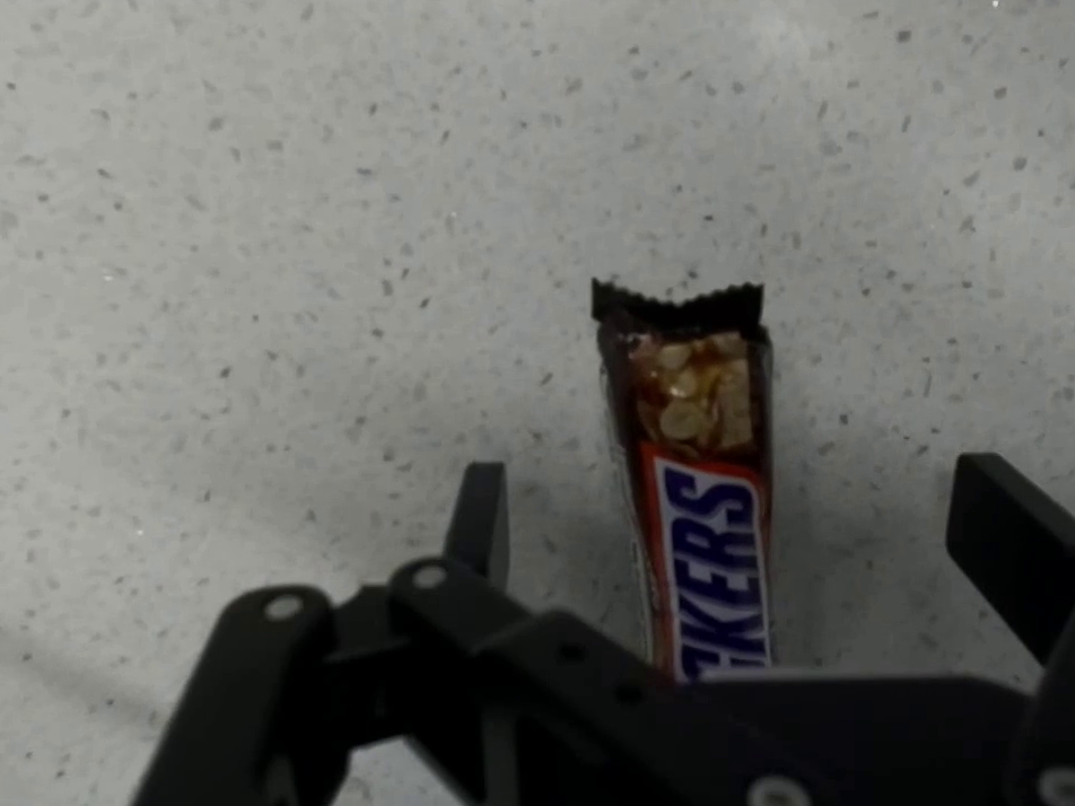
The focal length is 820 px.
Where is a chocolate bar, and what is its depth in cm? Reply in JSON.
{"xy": [683, 348], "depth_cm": 15.3}
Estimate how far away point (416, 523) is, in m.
0.185
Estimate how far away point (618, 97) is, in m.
0.163
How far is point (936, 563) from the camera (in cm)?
18.5
